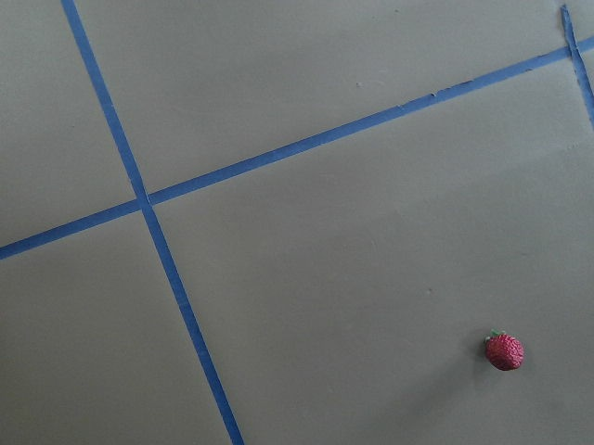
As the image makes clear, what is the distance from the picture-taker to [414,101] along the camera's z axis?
37.5 centimetres

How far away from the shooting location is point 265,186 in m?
0.371

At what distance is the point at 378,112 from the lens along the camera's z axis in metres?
0.374

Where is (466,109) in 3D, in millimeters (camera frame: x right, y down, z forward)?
(148, -101, 378)

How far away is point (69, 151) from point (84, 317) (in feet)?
0.461

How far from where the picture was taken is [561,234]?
388mm

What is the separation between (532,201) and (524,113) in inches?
3.09

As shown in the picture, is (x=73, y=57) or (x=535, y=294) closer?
(x=73, y=57)

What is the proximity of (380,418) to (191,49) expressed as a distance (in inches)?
14.18

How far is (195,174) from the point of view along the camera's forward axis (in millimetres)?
367

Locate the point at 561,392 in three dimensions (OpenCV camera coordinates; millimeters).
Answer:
(243, 154, 395)

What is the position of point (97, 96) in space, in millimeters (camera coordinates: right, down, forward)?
(-166, -107, 359)

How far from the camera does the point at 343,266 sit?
0.377m

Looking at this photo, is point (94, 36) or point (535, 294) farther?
point (535, 294)

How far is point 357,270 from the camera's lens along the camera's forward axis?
1.241 feet

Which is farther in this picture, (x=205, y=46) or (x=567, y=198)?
(x=567, y=198)

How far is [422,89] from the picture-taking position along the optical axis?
0.375 meters

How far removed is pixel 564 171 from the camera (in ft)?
1.265

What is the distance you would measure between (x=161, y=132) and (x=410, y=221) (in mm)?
228

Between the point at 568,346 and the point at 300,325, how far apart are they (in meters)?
0.247

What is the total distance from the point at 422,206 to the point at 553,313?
0.514ft
